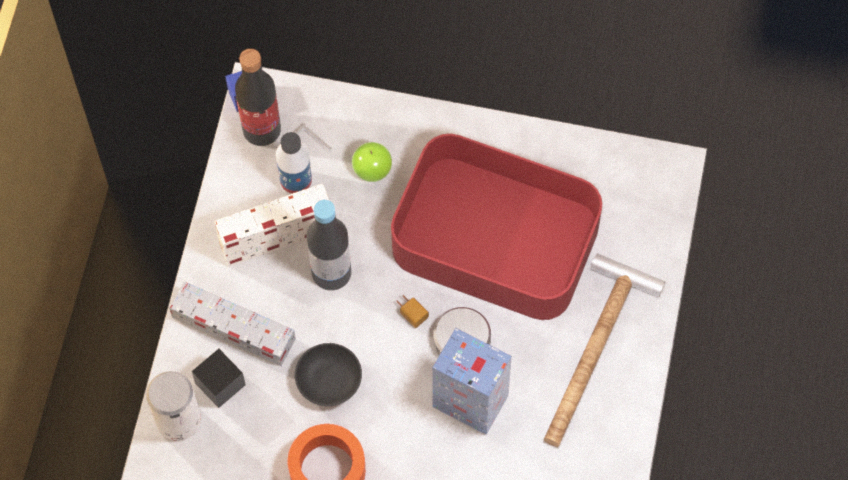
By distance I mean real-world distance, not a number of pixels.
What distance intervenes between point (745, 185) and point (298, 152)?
3.623 ft

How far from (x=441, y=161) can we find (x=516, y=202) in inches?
5.24

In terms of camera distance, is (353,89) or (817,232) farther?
(817,232)

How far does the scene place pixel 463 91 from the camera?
415.9 cm

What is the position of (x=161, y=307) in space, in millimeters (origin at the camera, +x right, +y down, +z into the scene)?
(-469, 121, 3991)

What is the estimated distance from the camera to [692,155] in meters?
3.42

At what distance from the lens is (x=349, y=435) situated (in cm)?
319.8

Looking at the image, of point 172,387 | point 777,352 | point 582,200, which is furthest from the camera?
point 777,352

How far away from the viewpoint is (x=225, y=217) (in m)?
3.29

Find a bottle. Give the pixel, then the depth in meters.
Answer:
(257, 101), 3.304 meters

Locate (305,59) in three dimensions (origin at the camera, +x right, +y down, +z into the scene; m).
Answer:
(-0.222, -0.338, 4.188)

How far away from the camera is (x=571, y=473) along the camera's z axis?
322.3cm

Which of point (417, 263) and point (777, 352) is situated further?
point (777, 352)

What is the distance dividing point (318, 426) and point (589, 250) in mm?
488

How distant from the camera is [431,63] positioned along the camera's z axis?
418.3 centimetres

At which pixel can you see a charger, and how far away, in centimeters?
[413, 312], 329.7 centimeters

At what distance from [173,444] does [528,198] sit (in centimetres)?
65.2

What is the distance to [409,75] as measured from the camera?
4.17 metres

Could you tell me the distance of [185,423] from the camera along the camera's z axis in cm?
318.8
